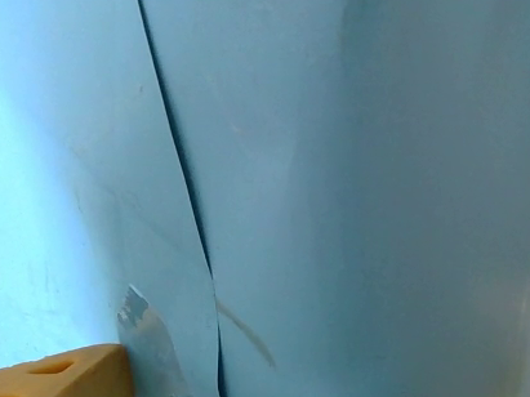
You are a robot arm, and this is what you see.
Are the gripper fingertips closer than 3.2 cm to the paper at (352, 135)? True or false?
False.
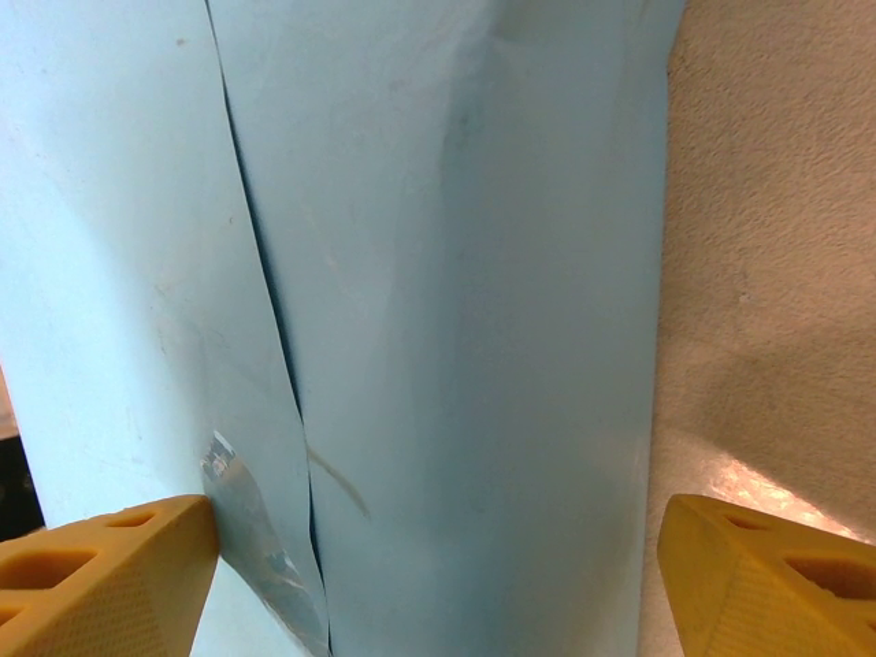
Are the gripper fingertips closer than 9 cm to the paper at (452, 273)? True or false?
True.
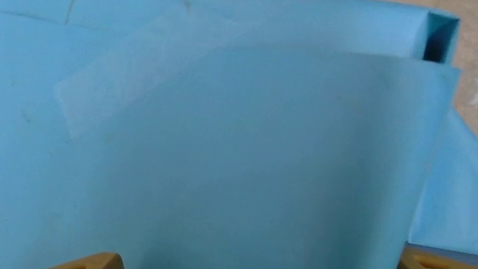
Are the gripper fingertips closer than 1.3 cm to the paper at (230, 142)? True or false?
False.
